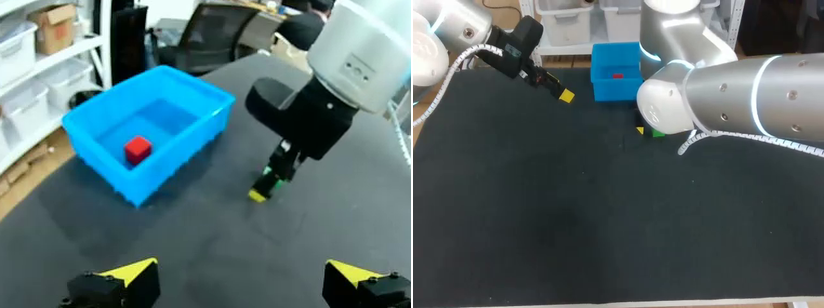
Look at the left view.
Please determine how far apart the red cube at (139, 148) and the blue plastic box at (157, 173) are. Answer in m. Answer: Best guess: 0.054 m.
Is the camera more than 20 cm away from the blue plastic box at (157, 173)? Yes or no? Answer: Yes.
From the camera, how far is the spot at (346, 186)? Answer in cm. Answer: That's 36.5 cm.
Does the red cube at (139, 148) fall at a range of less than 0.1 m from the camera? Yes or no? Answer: No.
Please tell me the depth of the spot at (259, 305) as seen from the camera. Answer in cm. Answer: Close to 21.0 cm.
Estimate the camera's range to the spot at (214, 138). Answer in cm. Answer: 40.0 cm.
